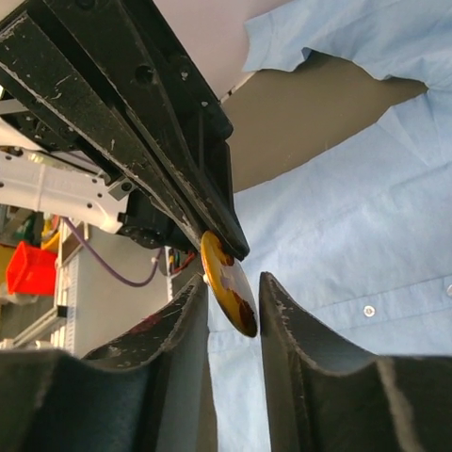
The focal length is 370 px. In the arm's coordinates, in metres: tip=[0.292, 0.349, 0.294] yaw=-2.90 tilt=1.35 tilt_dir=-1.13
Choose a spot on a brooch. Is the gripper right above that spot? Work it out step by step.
Brooch: pixel (229, 283)
Spot straight below the gripper: (429, 339)
Error right in the picture ≈ 0.012 m, ignoring height (the point only appears left of the landing spot because of the viewpoint)
Error up in the picture ≈ -0.008 m, ignoring height (the point only appears above the landing spot because of the viewpoint)
Picture right, in the arm's axes = (cos(yaw), sin(yaw)) = (cos(-2.90), sin(-2.90)) = (-0.971, -0.239)
Picture up, in the arm's axes = (-sin(yaw), cos(yaw)) = (0.239, -0.971)
Move = error right × picture right + error up × picture up = 0.012 × (-0.971, -0.239) + (-0.008) × (0.239, -0.971) = (-0.014, 0.005) m
Goal = tip + move = (0.292, 0.349) + (-0.014, 0.005) = (0.278, 0.354) m
Distance to move = √((-0.014)² + 0.005²) = 0.015 m
Lined up (within 0.02 m)? 0.015 < 0.02, so yes
